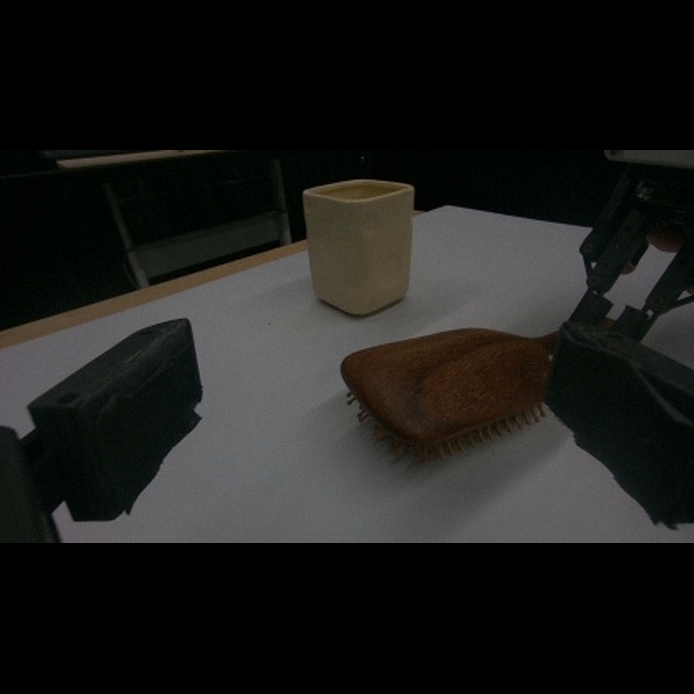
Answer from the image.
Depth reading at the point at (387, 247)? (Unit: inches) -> 12.4
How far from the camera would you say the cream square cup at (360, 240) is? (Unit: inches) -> 11.6
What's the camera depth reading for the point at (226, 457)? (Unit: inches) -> 8.4
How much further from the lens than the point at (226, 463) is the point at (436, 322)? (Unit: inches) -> 4.9
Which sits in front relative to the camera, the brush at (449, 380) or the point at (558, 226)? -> brush at (449, 380)
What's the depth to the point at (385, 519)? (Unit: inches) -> 7.0
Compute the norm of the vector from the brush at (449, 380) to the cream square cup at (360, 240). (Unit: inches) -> 5.9
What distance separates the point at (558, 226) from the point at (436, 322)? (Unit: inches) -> 14.8
